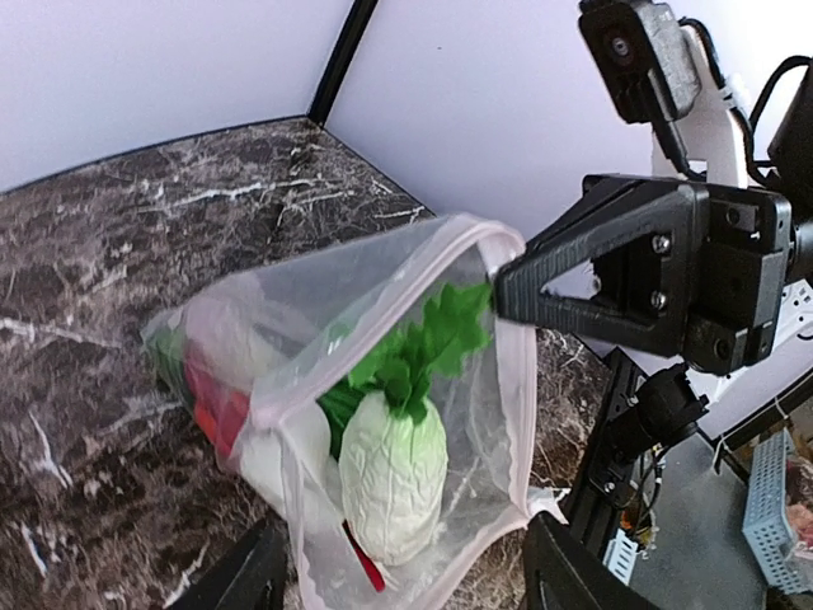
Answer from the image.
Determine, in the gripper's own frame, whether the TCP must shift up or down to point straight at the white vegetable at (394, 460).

down

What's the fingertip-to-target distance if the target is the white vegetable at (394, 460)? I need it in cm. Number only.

7.3

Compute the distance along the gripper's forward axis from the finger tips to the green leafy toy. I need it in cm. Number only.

6.9

